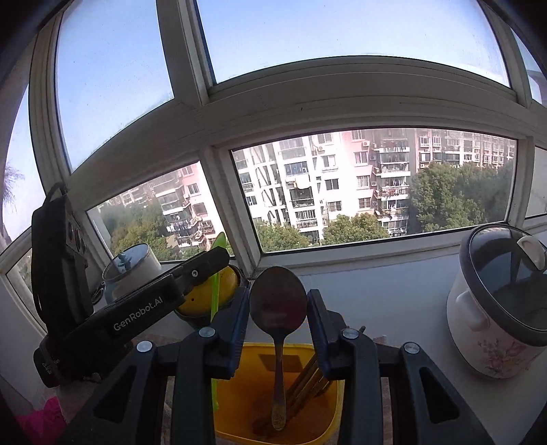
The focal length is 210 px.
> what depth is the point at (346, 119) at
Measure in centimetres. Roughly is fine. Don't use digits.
Thirty-two centimetres
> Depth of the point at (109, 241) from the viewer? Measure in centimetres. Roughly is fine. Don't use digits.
Sixty-seven centimetres
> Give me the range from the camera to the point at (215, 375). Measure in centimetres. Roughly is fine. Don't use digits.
Seven centimetres
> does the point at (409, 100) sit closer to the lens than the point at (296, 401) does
No
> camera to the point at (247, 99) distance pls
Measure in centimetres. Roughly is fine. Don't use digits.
Thirty-one centimetres
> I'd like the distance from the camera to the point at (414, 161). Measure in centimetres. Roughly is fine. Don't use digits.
Thirty-eight centimetres
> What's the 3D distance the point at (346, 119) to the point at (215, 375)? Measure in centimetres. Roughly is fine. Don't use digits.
Forty centimetres
